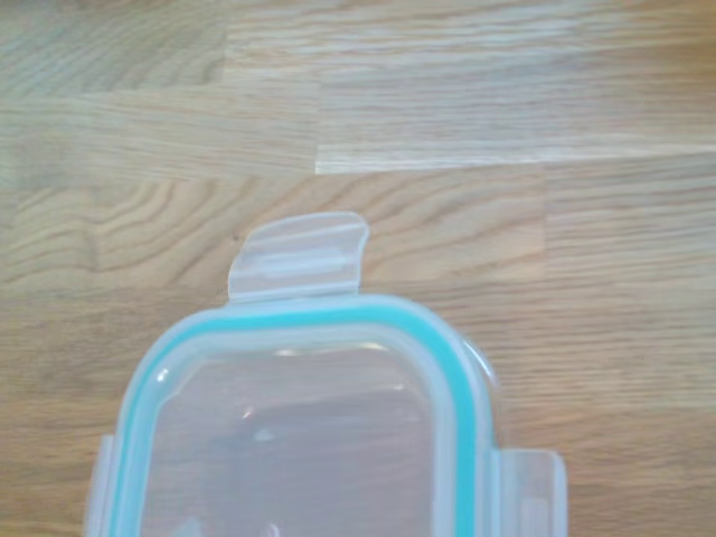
Does the surface at (x=377, y=427) fall at a range of less than 10 cm from the camera? no
By how much does the camera's distance to the surface at (x=224, y=322) exceed its distance to the surface at (x=618, y=519) (centimeters)? Leave out the unit. 4.4
Who is nearer to the camera, the surface at (x=322, y=192) or the surface at (x=640, y=330)? surface at (x=640, y=330)
What is the Euclidean distance between the surface at (x=640, y=330) and the surface at (x=613, y=20) (centimeters)? Leave out the unit. 13.7
Estimate how far from the lens the surface at (x=613, y=20) is. Report lengths in centimeters. Leave out the unit. 29.4
